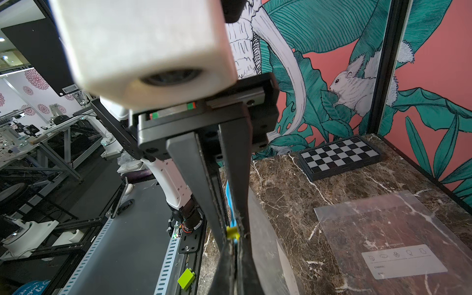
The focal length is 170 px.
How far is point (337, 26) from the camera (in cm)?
52.8
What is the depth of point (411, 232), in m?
0.409
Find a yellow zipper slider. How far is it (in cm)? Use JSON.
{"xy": [231, 232], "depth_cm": 9.5}
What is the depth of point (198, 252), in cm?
52.6
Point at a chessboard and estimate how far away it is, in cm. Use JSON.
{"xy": [339, 153], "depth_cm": 61.1}
